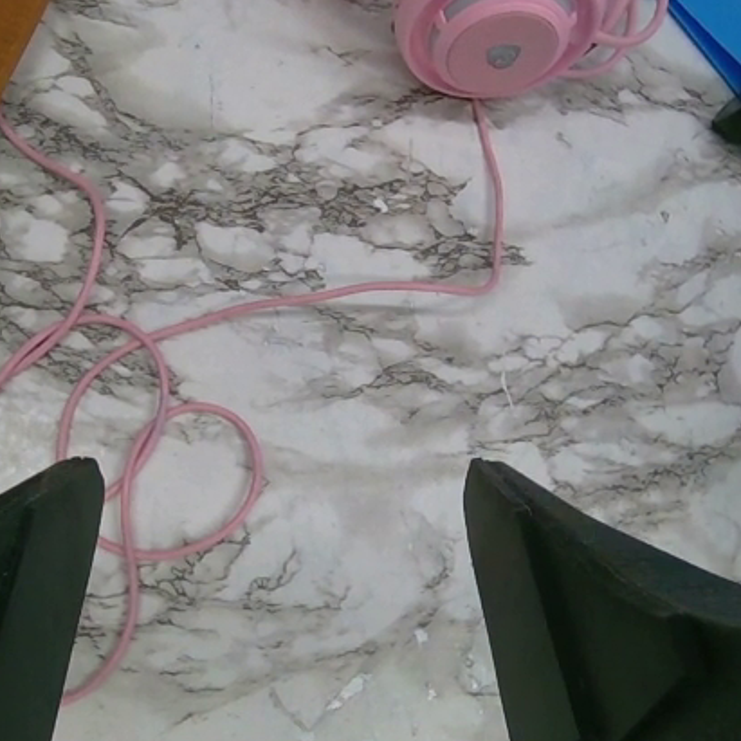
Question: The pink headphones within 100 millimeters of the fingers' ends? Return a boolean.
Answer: False

